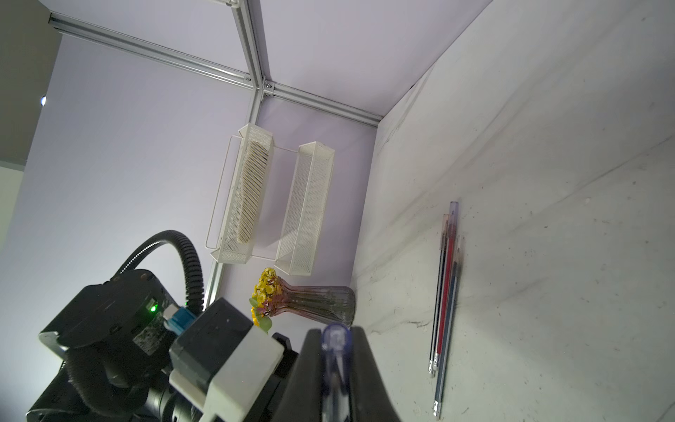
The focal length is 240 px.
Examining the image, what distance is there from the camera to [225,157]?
717mm

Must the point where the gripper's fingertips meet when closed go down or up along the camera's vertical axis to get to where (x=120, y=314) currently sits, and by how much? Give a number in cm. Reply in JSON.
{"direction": "down", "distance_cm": 1.9}

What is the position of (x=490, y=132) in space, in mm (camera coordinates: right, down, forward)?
(190, -82, 286)

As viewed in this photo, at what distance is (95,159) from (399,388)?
92.3 cm

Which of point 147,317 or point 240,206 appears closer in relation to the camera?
point 147,317

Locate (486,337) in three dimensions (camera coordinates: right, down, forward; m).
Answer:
(0.154, 0.122, 0.237)

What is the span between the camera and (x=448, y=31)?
0.44 m

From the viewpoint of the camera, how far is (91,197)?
0.67 metres

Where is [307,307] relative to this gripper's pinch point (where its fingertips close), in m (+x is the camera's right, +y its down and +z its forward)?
(-0.070, 0.204, 0.540)

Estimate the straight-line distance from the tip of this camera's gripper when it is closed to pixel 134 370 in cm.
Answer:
17.2

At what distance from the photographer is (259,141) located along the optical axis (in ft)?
2.04

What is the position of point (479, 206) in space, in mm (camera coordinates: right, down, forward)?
(173, 1, 280)

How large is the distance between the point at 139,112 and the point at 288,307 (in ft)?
2.24

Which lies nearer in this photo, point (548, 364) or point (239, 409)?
point (239, 409)

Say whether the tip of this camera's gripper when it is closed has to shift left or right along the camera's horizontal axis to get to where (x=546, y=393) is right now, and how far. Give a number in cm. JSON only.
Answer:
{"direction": "right", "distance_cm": 16.0}

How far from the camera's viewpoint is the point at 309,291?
64.7cm

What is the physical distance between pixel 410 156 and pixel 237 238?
0.45 meters

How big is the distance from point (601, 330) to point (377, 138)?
655 mm

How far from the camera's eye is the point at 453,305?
11.27 inches

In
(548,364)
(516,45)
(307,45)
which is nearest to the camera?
(548,364)

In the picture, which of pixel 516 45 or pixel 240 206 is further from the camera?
pixel 240 206

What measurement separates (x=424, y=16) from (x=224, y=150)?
0.60 m

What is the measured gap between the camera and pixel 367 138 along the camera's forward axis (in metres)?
0.81

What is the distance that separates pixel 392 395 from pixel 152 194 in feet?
2.50

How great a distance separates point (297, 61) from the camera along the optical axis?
2.068ft

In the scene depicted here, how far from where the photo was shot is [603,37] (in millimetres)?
188

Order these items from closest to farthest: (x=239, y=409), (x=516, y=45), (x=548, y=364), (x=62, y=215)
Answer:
(x=239, y=409)
(x=548, y=364)
(x=516, y=45)
(x=62, y=215)
